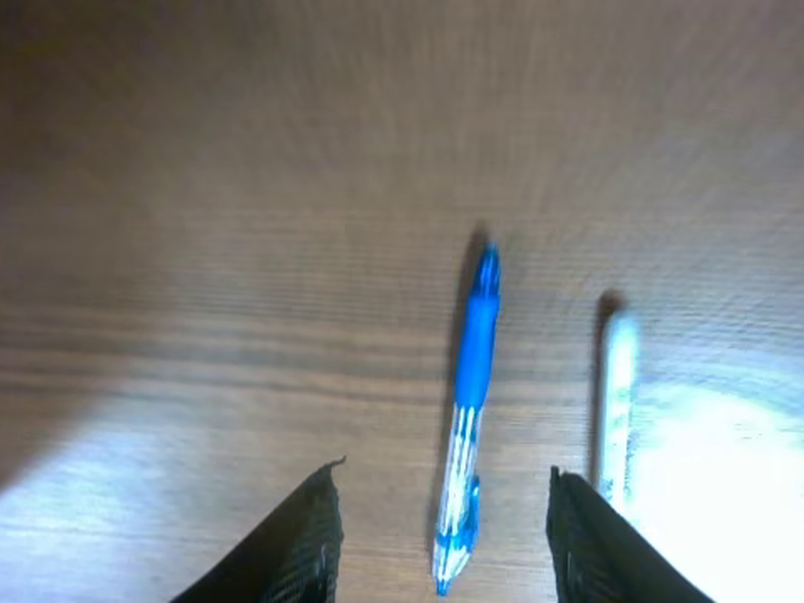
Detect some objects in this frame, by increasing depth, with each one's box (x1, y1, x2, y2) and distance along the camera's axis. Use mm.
1. white pen: [593, 310, 640, 516], 184 mm
2. blue pen: [432, 243, 501, 596], 218 mm

